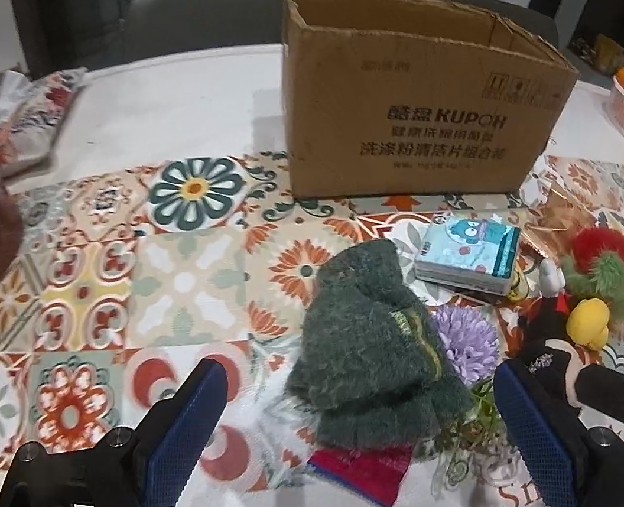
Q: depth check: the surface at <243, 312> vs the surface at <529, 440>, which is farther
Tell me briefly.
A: The surface at <243, 312>, by depth.
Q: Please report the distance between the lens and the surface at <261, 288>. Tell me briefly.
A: 10.3 inches.
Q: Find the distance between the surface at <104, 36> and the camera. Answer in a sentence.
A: Its depth is about 45.9 inches.
